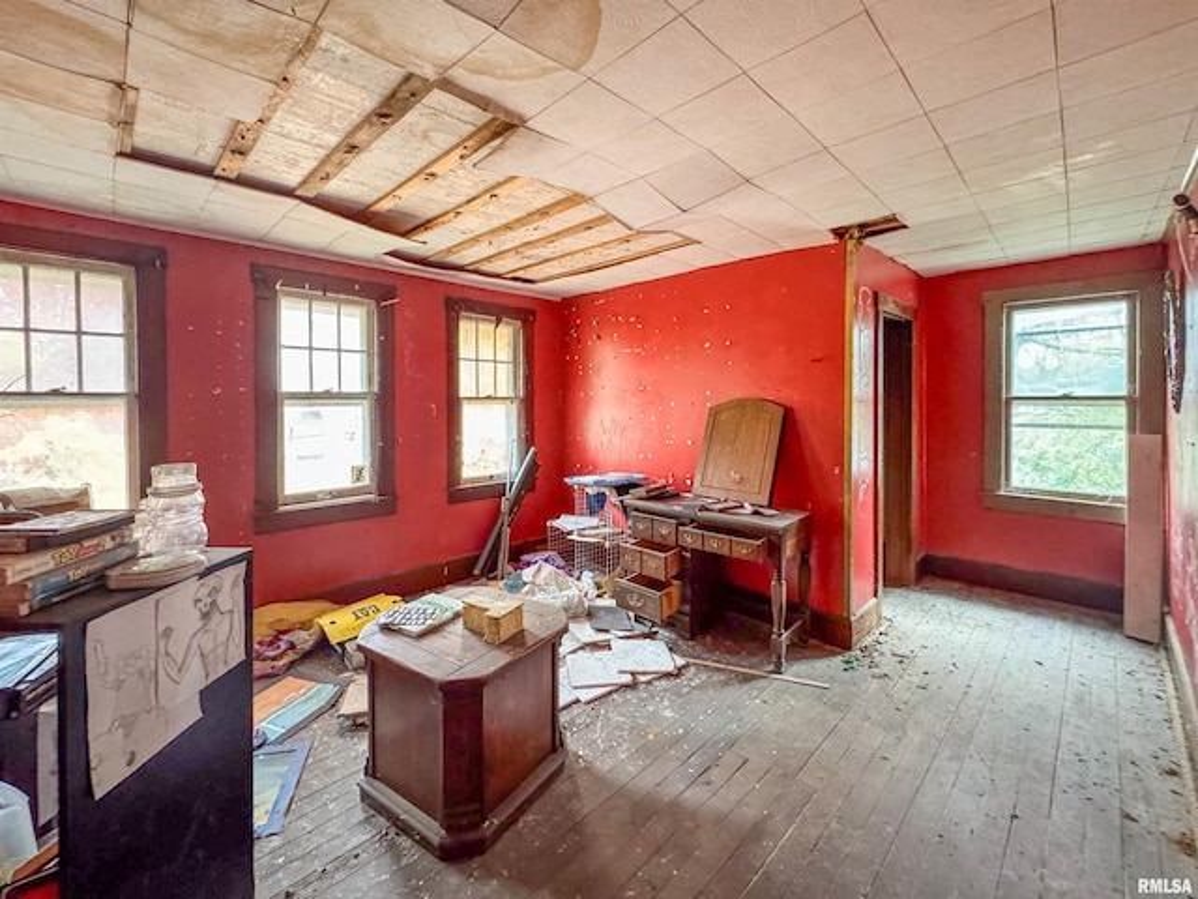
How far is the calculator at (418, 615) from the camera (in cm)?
213.9
